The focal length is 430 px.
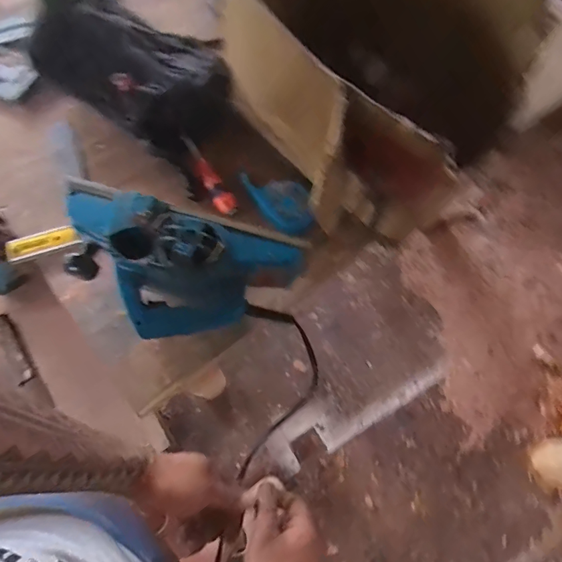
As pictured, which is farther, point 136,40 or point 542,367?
point 542,367

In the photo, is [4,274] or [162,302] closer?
[162,302]

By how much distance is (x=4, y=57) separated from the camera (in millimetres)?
867

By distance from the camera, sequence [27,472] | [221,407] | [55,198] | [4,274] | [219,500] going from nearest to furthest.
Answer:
[27,472], [219,500], [55,198], [4,274], [221,407]

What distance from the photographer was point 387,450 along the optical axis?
1.416m

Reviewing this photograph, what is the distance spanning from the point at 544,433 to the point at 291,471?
2.827 ft

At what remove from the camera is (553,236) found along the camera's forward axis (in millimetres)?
1773

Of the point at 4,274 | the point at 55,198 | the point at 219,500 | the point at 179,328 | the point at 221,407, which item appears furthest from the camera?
the point at 221,407

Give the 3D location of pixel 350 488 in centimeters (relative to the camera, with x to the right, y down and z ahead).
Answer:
(22.6, 67.6, 140.0)

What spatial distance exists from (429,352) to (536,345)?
0.397 m

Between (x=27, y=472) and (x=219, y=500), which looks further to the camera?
(x=219, y=500)

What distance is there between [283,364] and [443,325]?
2.123 feet

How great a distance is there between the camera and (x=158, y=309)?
1.981 feet

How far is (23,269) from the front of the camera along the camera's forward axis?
130.1 cm

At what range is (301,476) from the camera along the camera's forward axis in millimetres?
1352

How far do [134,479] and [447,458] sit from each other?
1.309 meters

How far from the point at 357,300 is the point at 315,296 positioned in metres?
0.156

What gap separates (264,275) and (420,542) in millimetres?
1179

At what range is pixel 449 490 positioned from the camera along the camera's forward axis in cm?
133.8

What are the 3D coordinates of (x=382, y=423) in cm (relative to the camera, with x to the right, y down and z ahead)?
(35.2, 49.6, 149.1)

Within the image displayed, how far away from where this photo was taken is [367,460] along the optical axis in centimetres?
142.0

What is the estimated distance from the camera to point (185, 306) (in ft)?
1.956

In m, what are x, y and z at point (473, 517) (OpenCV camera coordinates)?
(0.585, 0.720, 1.305)
